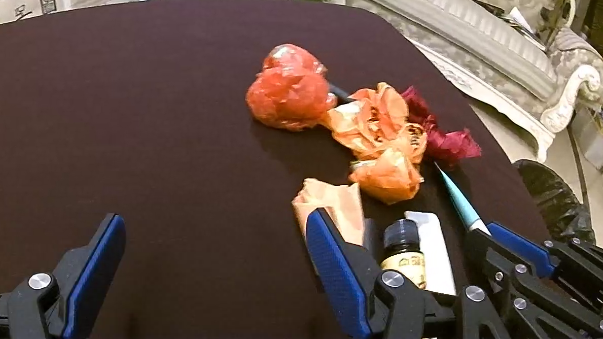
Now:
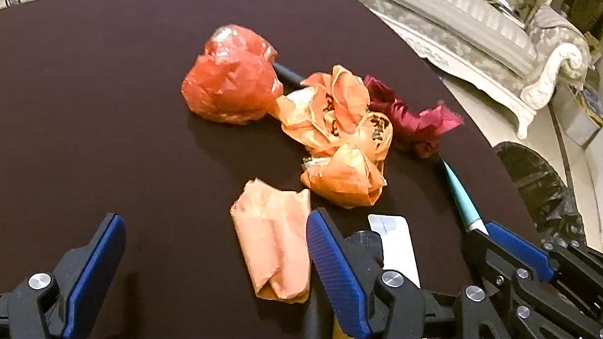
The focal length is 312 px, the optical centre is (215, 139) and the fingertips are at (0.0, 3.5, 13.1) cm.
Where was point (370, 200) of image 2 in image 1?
[409, 194]
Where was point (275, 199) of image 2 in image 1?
[330, 192]
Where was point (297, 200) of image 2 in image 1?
[350, 192]
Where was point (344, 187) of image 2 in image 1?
[388, 183]
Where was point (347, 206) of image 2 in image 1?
[389, 201]
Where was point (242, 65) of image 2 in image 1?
[304, 78]
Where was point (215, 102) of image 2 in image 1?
[279, 110]
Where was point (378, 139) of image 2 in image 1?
[415, 144]
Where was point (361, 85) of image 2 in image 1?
[401, 100]
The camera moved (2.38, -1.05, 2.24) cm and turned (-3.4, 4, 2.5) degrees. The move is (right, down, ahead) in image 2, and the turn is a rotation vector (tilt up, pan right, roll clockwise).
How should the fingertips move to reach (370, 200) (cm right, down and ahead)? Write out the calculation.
In image 1: (409, 194)
Lens distortion: large, but it has little effect on this depth
Corrected for the turn = (409, 194) rotated by (3.4, -4, -2.5) degrees = (380, 166)
Shift in y = 166 − 200 = -34 px
Pixels from centre = 166 − 139 = 27 px
Depth = (focal length × move down − pixels from centre × move ahead) / shift = (312 × (-1.05) − 27 × 2.24) / (-34) = (-327.6 − 60.48) / (-34) = -388.08 / (-34) = 11.4 cm
Right of the camera ≈ 6.3 cm
Down from the camera ≈ 2.5 cm
From the fingertips = (right, down, depth) − fingertips = (6.3, 2.5, 11.4) − (0.0, 3.5, 13.1) = (6.3, -1.0, -1.7) cm
Would closing now pinch that exact spot? no
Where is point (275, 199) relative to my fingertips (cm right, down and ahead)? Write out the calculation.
In image 1: (330, 192)
Lens distortion: too large to triangulate
Depth ≈ 13.0 cm
Right of the camera = (x − centre x) × depth / focal length = (275 − 215) × 13.0 / 312 = 2.5 cm
Down from the camera = (y − centre y) × depth / focal length = (199 − 139) × 13.0 / 312 = 2.5 cm
From the fingertips = (right, down, depth) − fingertips = (2.5, 2.5, 13.0) − (0.0, 3.5, 13.1) = (2.5, -1.0, -0.1) cm
Would closing now pinch that exact spot? maybe
